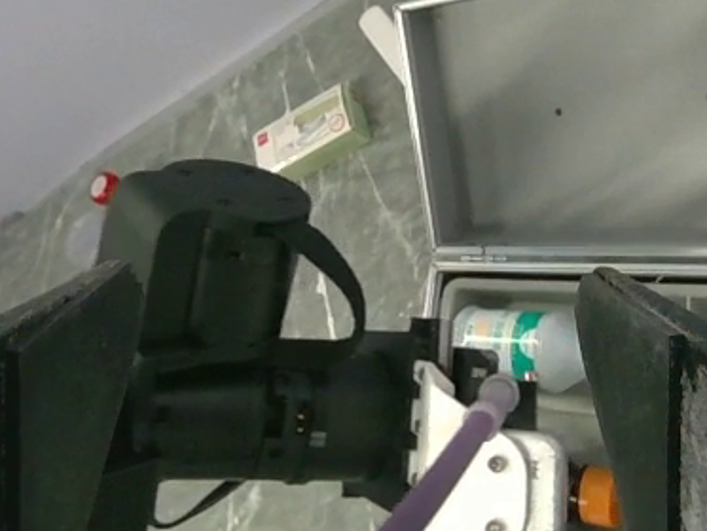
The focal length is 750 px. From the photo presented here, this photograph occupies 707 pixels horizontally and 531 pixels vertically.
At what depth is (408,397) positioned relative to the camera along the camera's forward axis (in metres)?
0.308

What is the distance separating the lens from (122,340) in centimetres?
14.2

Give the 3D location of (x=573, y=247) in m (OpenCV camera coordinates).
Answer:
(0.128, -0.011, 0.429)

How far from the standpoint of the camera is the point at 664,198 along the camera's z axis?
1.380ft

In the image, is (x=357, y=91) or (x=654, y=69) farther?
(x=357, y=91)

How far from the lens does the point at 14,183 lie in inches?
38.25

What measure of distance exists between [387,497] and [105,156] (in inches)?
28.74

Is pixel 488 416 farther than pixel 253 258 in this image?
No

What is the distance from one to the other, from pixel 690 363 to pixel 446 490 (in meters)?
0.085

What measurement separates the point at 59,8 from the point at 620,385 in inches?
29.28

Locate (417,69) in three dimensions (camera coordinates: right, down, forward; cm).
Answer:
(4.0, -12.3, 45.7)

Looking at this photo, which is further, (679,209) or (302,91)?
(302,91)

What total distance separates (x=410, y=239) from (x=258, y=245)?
38.5 cm

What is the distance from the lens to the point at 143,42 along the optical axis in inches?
31.26

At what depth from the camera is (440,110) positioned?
472 mm

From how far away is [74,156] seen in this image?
0.946 m

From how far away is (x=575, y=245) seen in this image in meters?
0.428

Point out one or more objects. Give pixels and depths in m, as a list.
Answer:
- kit (675, 124): 0.408 m
